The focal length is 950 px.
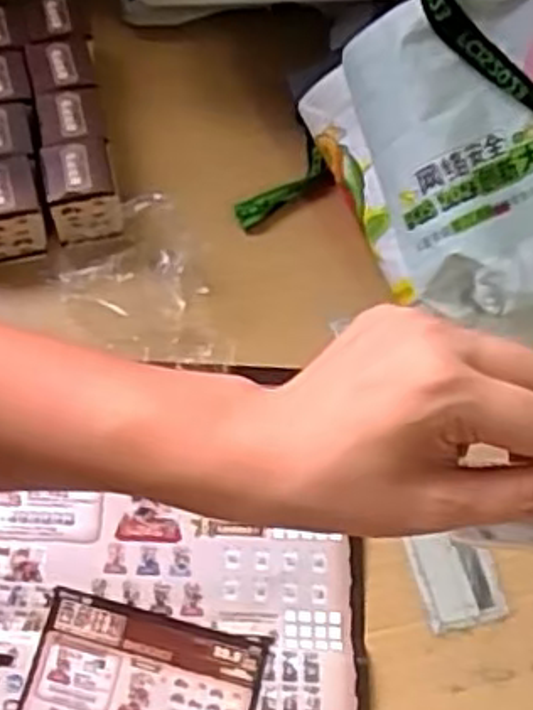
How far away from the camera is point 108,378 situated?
1.363 feet

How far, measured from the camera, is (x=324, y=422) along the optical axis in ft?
1.209

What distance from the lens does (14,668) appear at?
881 millimetres

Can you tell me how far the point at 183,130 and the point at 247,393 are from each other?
2.740ft

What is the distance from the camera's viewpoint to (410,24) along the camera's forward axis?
948 millimetres

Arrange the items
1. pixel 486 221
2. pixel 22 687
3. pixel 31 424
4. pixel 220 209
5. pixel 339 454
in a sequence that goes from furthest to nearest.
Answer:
1. pixel 220 209
2. pixel 486 221
3. pixel 22 687
4. pixel 31 424
5. pixel 339 454

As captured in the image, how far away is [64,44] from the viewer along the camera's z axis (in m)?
1.137

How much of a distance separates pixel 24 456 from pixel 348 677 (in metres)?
0.599

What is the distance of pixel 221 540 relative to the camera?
3.122ft

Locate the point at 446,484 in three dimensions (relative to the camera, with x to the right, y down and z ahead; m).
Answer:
(0.066, 0.048, 0.360)

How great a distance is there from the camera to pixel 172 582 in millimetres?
930

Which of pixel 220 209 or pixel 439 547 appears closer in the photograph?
pixel 439 547

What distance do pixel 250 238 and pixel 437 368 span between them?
2.625 ft

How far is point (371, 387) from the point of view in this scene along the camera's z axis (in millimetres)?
363

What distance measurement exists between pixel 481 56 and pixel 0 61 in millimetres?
543

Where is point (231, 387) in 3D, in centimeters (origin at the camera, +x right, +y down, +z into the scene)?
(-1.5, 1.4, 41.3)

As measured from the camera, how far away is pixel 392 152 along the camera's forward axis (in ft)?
3.256

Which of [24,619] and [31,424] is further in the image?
[24,619]

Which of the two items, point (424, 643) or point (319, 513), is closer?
point (319, 513)

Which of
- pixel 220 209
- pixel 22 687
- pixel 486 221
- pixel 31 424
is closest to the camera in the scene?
pixel 31 424

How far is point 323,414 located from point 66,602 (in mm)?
619

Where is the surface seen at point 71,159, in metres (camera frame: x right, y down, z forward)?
(-0.216, -0.216, 1.046)

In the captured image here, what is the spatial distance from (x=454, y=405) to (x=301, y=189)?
845 millimetres
